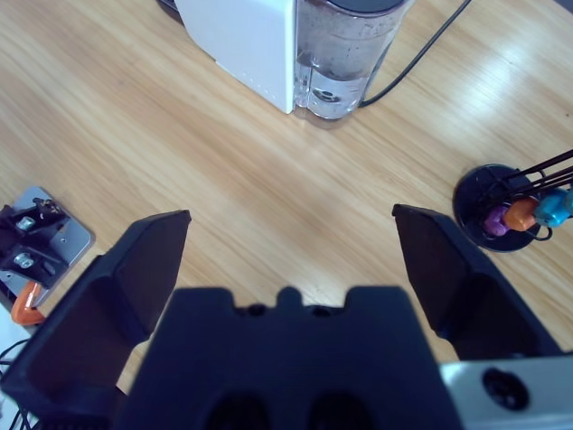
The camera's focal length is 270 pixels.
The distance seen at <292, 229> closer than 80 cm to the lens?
yes
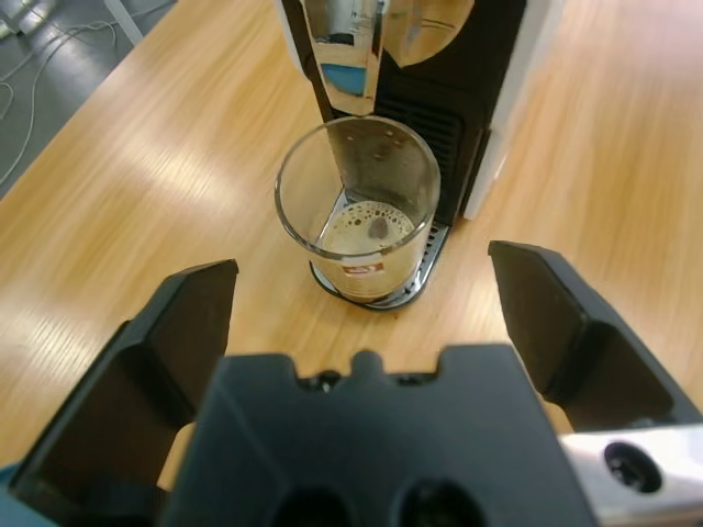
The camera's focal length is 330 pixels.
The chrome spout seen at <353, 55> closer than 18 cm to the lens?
yes
